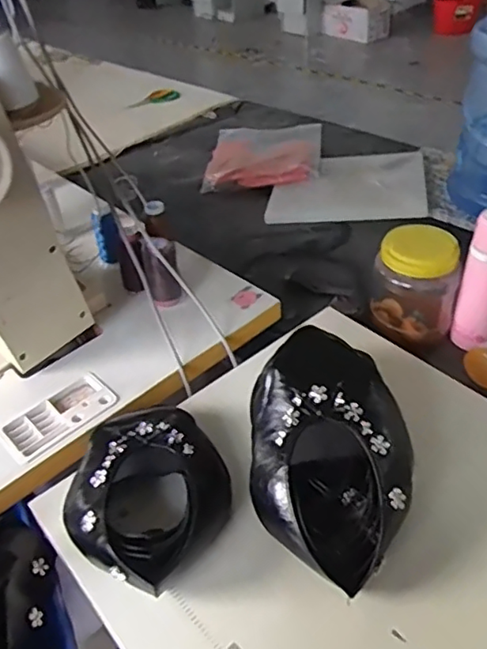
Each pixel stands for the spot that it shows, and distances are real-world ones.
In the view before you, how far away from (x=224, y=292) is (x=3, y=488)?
44.0 cm

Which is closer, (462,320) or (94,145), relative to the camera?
(462,320)

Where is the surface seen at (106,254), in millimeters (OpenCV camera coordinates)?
(-245, -125, 1031)

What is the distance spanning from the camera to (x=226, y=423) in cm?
78.3

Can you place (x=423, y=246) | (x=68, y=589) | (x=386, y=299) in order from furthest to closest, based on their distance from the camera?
(x=68, y=589) > (x=386, y=299) > (x=423, y=246)

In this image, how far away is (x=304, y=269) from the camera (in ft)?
3.597

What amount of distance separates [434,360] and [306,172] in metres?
0.604

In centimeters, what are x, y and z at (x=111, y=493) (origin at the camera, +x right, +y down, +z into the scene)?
(-14.8, 18.8, 65.5)

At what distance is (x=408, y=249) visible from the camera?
896 millimetres

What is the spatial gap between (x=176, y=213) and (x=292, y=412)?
2.224 feet

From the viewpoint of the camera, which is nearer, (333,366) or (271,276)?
(333,366)

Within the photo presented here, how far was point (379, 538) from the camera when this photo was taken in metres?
0.598

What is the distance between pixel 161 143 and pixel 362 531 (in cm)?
124.6

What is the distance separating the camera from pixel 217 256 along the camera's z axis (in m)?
1.093

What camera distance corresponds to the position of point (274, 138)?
5.106 feet

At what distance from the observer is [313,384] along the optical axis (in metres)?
0.659

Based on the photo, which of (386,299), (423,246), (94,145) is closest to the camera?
(423,246)

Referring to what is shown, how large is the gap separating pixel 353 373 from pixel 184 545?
26.2 centimetres

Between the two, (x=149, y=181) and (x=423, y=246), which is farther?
(x=149, y=181)

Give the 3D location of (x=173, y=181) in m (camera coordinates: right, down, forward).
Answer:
(-0.172, -0.352, 1.410)

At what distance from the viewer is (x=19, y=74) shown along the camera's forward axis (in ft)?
2.363

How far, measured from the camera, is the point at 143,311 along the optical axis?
2.998ft

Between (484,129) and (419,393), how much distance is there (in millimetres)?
608
